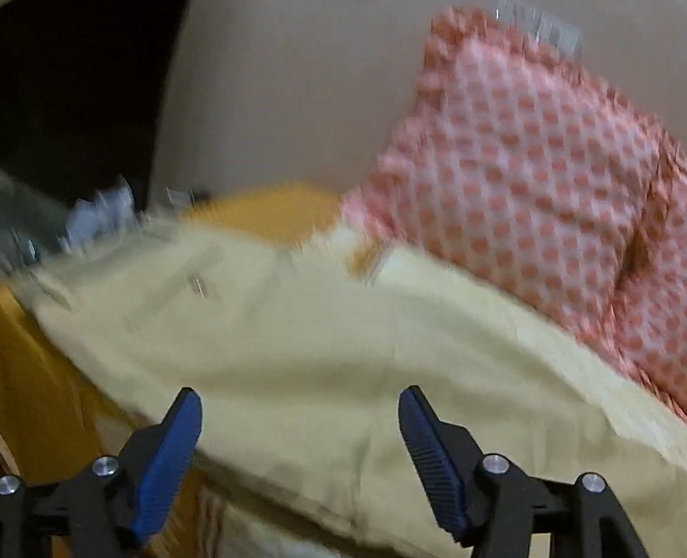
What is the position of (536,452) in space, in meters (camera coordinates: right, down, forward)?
(0.162, 0.136, 0.240)

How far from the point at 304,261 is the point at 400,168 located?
33.4 cm

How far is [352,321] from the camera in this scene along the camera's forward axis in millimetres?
293

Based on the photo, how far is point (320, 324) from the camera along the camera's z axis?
0.261 meters

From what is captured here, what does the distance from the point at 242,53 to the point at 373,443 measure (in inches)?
32.53

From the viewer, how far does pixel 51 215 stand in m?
0.925

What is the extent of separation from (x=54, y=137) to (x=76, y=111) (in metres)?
0.141

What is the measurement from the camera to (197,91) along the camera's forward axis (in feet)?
2.463

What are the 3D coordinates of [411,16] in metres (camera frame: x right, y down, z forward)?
(0.149, -0.521, 0.569)

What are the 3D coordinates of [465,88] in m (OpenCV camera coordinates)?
(0.211, -0.320, 0.521)

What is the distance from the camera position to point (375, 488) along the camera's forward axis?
161mm

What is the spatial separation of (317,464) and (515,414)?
202 mm

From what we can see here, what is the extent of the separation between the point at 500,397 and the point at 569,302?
0.314 metres

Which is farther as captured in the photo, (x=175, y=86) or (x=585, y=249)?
(x=175, y=86)

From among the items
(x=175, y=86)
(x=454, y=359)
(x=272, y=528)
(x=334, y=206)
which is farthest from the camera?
(x=175, y=86)

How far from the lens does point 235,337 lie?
21.9 cm

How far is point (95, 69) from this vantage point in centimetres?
59.5

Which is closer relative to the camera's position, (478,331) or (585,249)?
(478,331)

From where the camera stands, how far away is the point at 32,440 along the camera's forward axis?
0.220 m

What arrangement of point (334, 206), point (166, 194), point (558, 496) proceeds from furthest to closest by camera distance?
point (166, 194), point (334, 206), point (558, 496)

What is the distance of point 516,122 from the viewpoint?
0.499 metres

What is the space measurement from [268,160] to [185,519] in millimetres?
725
